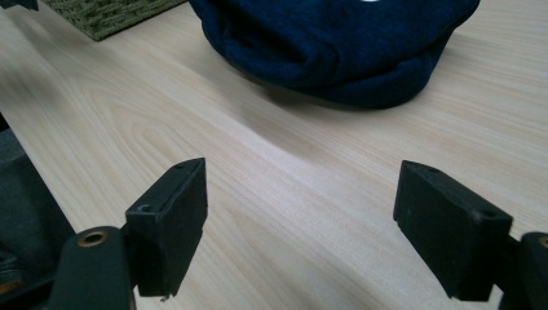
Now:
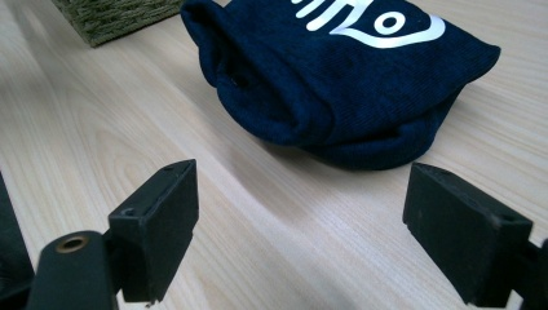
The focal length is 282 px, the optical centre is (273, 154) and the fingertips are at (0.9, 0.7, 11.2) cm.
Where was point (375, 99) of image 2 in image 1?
[373, 41]
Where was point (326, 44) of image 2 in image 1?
[323, 1]
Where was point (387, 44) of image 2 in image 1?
out of view
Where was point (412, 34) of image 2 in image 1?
out of view
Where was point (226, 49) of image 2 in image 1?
[229, 20]
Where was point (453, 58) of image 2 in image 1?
[438, 2]
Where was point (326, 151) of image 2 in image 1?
[333, 90]
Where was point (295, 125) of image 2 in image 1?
[304, 61]
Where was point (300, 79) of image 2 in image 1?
[303, 29]
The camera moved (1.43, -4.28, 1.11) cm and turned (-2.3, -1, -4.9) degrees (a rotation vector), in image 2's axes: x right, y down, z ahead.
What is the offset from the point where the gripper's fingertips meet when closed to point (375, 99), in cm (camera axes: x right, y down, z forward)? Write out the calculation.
In image 1: (373, 41)
Lens distortion: small
Corrected for the turn = (373, 41) rotated by (2.3, 1, 4.9) degrees = (390, 36)
Parallax in y = 36 - 99 = -63 px
Pixels from centre = 36 - 154 = -118 px
Depth = (focal length * move down - pixels from centre * move ahead) / parallax = (282 * (-4.28) - (-118) * 1.11) / (-63) = (-1206.96 - (-130.98)) / (-63) = -1075.98 / (-63) = 17.1 cm
Right of the camera = (x - centre x) * depth / focal length = (375 - 273) * 17.1 / 282 = 6.2 cm
Down from the camera = (y - centre y) * depth / focal length = (99 - 154) * 17.1 / 282 = -3.3 cm
Offset = (right, down, depth) - fingertips = (6.2, -3.3, 17.1) - (0.9, 0.7, 11.2) = (5.3, -4.0, 5.9) cm
Between the fingers? no
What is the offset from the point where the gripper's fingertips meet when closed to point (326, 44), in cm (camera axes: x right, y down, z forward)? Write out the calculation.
In image 1: (323, 1)
Lens distortion: small
Corrected for the turn = (323, 1) rotated by (2.3, 1, 4.9) degrees = (343, -9)
Parallax in y = -9 - 44 = -53 px
Pixels from centre = -9 - 154 = -163 px
Depth = (focal length * move down - pixels from centre * move ahead) / parallax = (282 * (-4.28) - (-163) * 1.11) / (-53) = (-1206.96 - (-180.93)) / (-53) = -1026.03 / (-53) = 19.4 cm
Right of the camera = (x - centre x) * depth / focal length = (326 - 273) * 19.4 / 282 = 3.6 cm
Down from the camera = (y - centre y) * depth / focal length = (44 - 154) * 19.4 / 282 = -7.6 cm
Offset = (right, down, depth) - fingertips = (3.6, -7.6, 19.4) - (0.9, 0.7, 11.2) = (2.7, -8.3, 8.2) cm
Between the fingers? no
